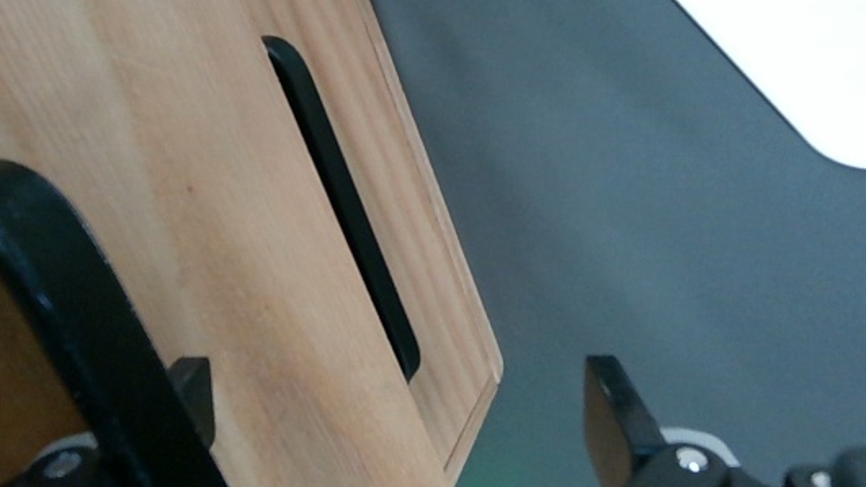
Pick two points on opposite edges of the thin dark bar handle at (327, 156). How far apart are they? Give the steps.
Actual span ≈ 15.6 cm
Edge pixels: (279, 38), (416, 369)
Span in pixels = √((416 − 279)² + (369 − 38)²) = 358 px
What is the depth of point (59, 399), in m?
0.13
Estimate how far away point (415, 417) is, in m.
0.23
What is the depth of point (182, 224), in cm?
16.2
